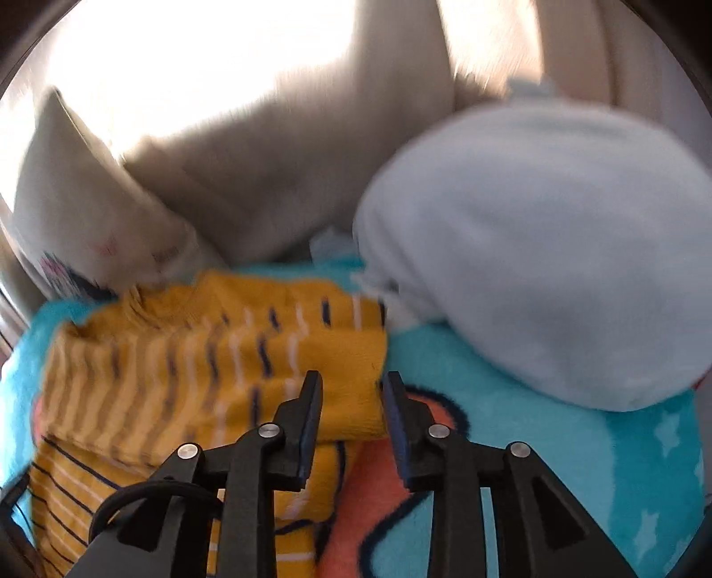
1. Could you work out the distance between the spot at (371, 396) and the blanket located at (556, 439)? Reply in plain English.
Estimated: 12.8cm.
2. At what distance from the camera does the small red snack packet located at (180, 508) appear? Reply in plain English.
I'd need a view that shows the small red snack packet, and this one doesn't.
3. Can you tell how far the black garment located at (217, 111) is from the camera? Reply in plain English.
No black garment in view, so I can't say.
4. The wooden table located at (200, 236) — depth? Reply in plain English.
I don't see the wooden table anywhere in the frame.
